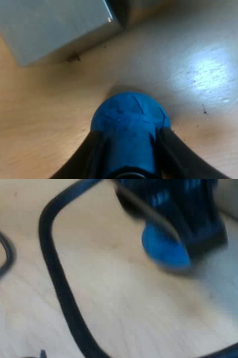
depth reading for the wooden table at pixel [142, 320]: 29.5 cm
the blue tamper at pixel [163, 252] z-depth: 30.3 cm
the point at [193, 264] camera range: 32.1 cm
farther target (the point at [38, 261], the point at [208, 296]): The point at [38, 261]
farther from lens, the point at [42, 341] or the point at [113, 192]: The point at [113, 192]
the point at [108, 308] z distance from camera: 30.7 cm
